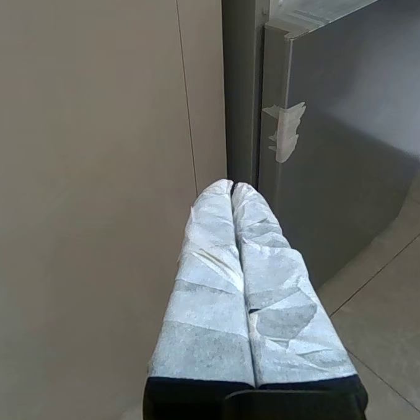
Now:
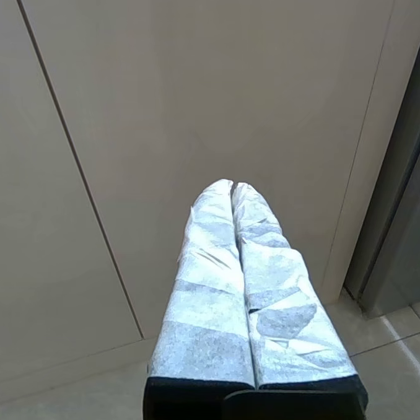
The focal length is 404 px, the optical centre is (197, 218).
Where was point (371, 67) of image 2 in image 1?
[182, 112]
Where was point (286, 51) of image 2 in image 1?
[78, 121]
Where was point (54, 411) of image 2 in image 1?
out of view
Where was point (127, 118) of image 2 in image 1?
out of view
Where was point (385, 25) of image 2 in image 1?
[180, 68]
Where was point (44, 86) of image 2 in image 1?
out of view
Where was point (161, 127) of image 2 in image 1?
out of view
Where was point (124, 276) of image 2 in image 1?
out of view
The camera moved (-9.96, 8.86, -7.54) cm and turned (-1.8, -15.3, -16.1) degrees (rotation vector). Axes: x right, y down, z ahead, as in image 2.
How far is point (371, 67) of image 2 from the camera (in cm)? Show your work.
In image 1: (182, 112)
Lens distortion: small
Without the rotation = (182, 112) rotated by (1.8, 15.3, 16.1) degrees = (324, 110)
Shift in x = 324 − 371 = -47 px
Pixels from centre = 324 − 197 = 127 px
Depth = (focal length × move right − pixels from centre × move ahead) ÷ shift = (404 × (-9.96) − 127 × (-7.54)) ÷ (-47) = (-4023.84 − (-957.58)) ÷ (-47) = -3066.26 ÷ (-47) = 65.2 cm
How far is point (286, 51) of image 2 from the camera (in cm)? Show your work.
In image 1: (78, 121)
Lens distortion: small
Without the rotation = (78, 121) rotated by (1.8, 15.3, 16.1) degrees = (219, 97)
Shift in x = 219 − 286 = -67 px
Pixels from centre = 219 − 197 = 22 px
Depth = (focal length × move right − pixels from centre × move ahead) ÷ shift = (404 × (-9.96) − 22 × (-7.54)) ÷ (-67) = (-4023.84 − (-165.88)) ÷ (-67) = -3857.96 ÷ (-67) = 57.6 cm
